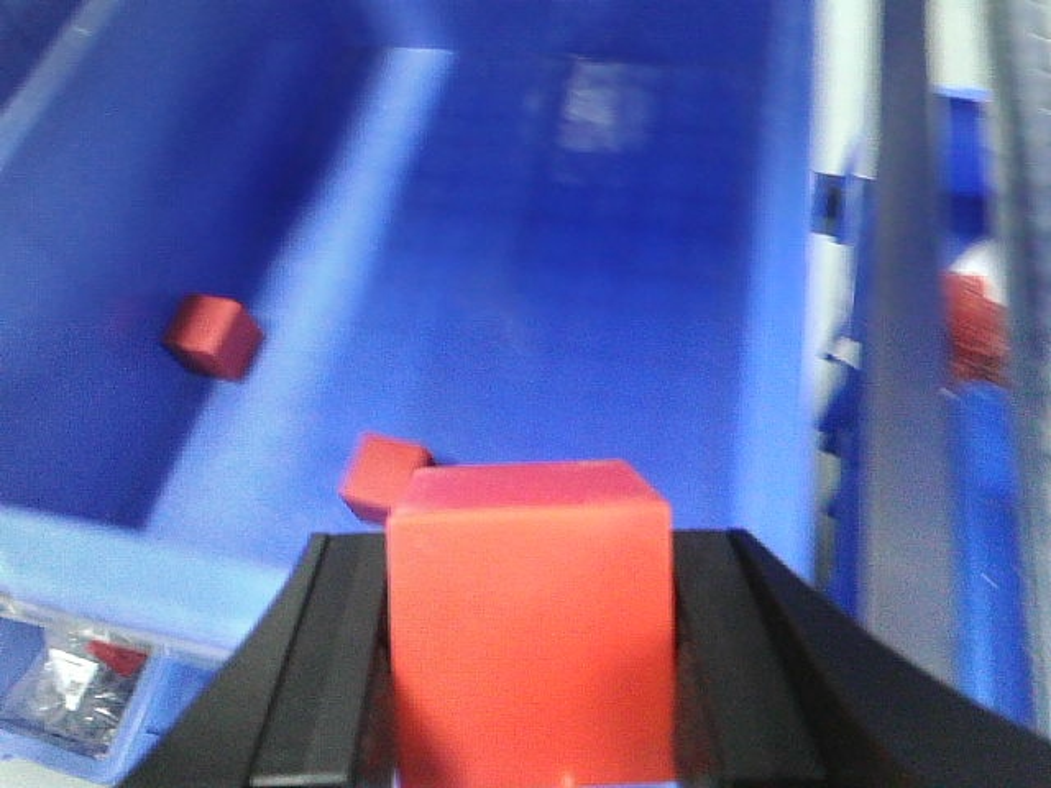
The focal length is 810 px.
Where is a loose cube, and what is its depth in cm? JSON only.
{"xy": [211, 337], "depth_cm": 44.7}
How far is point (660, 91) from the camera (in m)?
0.56
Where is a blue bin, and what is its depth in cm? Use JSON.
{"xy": [99, 567], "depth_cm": 24.4}
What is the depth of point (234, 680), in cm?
8.3
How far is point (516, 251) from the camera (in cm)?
49.1
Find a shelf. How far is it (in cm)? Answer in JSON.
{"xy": [907, 329], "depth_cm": 41.9}
